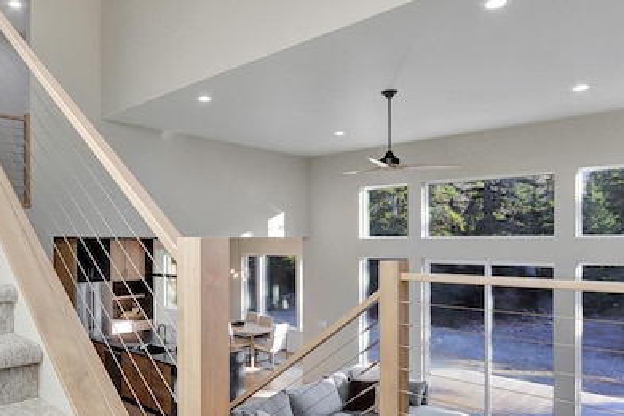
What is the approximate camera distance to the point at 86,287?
6.62 meters

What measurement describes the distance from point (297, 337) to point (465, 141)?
4.49 meters

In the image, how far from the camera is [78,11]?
16.2ft

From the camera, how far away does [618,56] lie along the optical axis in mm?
4101

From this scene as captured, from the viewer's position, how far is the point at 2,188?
202cm

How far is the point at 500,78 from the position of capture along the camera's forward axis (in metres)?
4.51

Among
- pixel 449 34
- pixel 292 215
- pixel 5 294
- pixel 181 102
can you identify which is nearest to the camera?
pixel 5 294

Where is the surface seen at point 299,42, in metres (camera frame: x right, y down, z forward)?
(-0.11, -1.11, 3.35)

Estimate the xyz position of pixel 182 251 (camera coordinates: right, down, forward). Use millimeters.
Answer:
(-292, 97, 1045)

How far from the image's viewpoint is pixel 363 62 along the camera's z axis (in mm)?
3820

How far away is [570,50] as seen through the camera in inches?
153

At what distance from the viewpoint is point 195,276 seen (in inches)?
40.6

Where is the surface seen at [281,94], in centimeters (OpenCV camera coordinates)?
(-31, -104, 456)

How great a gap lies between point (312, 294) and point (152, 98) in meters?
4.92

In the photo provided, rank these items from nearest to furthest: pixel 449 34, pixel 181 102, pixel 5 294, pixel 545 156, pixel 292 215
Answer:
1. pixel 5 294
2. pixel 449 34
3. pixel 181 102
4. pixel 545 156
5. pixel 292 215

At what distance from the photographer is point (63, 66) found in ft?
15.5

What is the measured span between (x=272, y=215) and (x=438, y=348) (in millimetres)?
3152

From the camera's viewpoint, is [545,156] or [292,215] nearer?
[545,156]

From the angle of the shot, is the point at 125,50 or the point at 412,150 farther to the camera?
the point at 412,150

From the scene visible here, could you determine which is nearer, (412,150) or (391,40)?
(391,40)

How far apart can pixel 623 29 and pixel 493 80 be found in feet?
3.58

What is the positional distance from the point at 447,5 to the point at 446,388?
19.1 ft

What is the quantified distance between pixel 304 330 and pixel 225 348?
7.49 m
